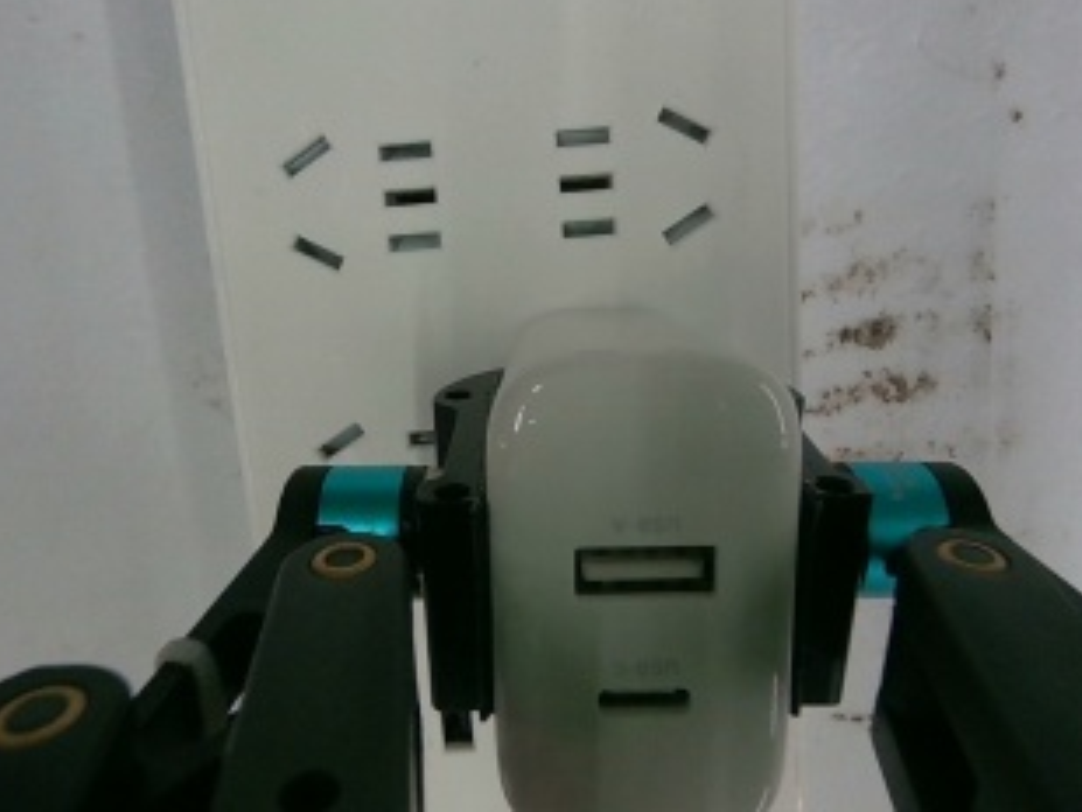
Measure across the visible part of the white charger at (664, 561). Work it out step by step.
Physical span ≈ 3.1 cm
Edges: (491, 561), (793, 561)
Span in the image = 793 - 491 = 302 px
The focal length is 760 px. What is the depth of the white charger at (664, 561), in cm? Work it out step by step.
Depth = focal length × physical span / span in the image = 760 × 3.1 / 302 = 7.8 cm
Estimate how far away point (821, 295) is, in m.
0.139
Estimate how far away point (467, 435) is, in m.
0.086
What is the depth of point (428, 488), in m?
0.079
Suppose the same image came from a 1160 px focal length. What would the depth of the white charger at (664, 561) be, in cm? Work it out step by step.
Depth = focal length × physical span / span in the image = 1160 × 3.1 / 302 = 11.9 cm
